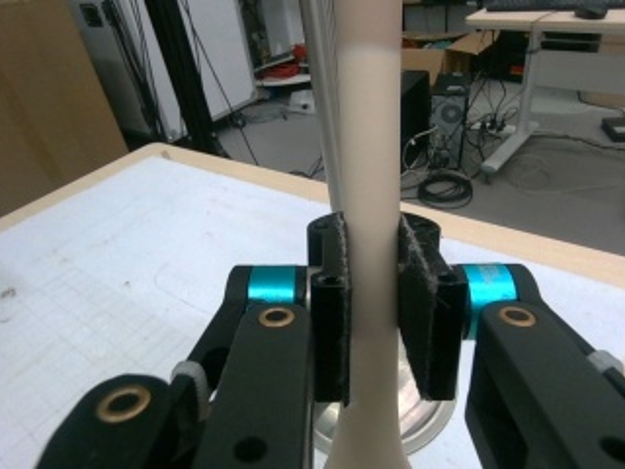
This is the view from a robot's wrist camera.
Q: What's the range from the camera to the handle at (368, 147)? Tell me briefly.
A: Along the camera's viewing axis, the handle at (368, 147) is 9.8 centimetres out.
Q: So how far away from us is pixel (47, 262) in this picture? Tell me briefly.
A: The z-distance from the camera to pixel (47, 262) is 58.2 centimetres.
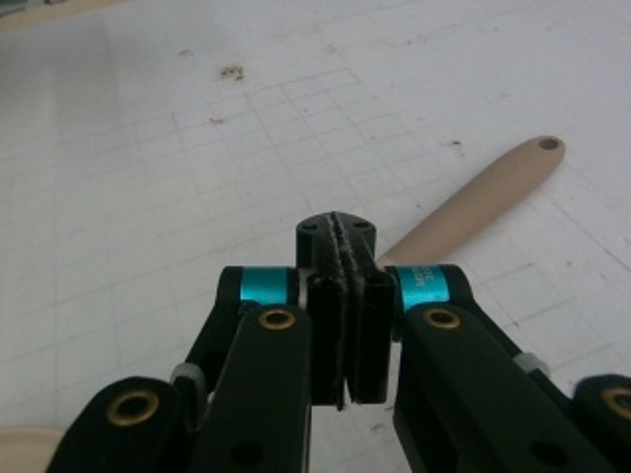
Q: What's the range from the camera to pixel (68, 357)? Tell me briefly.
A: Along the camera's viewing axis, pixel (68, 357) is 15.9 centimetres out.
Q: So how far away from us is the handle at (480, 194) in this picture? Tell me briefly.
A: The z-distance from the camera to the handle at (480, 194) is 18.5 centimetres.
